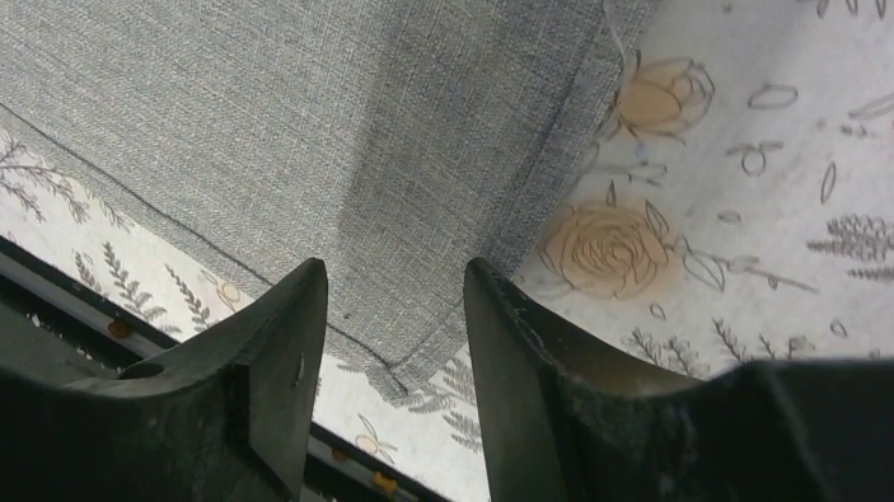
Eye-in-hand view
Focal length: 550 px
The along-axis distance from the fingertips to the cloth at (312, 69) works out to 4.0 cm.
The side offset from the fingertips to the cloth at (312, 69) works out to 2.2 cm to the left.
